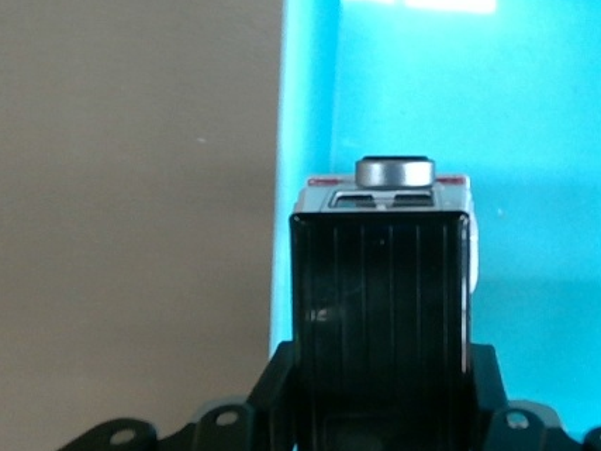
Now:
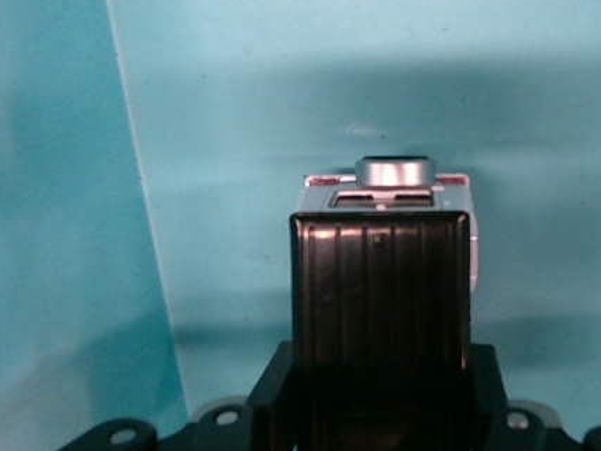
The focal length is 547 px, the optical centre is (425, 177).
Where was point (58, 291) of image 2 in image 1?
hidden
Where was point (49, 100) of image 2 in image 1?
[321, 125]
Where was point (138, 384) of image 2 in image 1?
hidden
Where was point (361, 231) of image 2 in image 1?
moved
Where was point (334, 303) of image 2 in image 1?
moved
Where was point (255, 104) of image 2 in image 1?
[402, 140]
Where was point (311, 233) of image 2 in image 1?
moved
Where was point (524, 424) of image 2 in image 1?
on the gripper
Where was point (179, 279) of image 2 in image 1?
hidden
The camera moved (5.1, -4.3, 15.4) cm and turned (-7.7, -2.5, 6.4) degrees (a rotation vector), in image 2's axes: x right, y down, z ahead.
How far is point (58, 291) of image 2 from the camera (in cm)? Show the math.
In image 1: hidden, so can't triangulate
Estimated depth ≈ 14.7 cm
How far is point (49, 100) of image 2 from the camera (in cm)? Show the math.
In image 1: (321, 125)
Lens distortion: small
With the camera's turn undone = (321, 125) rotated by (7.7, 2.5, -6.4) degrees = (334, 61)
Shift in x = 334 - 49 = 285 px
Pixels from centre = 334 - 425 = -91 px
Depth = (focal length * move right - pixels from centre * move ahead) / shift = (547 * 5.1 - (-91) * 15.4) / 285 = (2789.7 - (-1401.4)) / 285 = 4191.1 / 285 = 14.7 cm
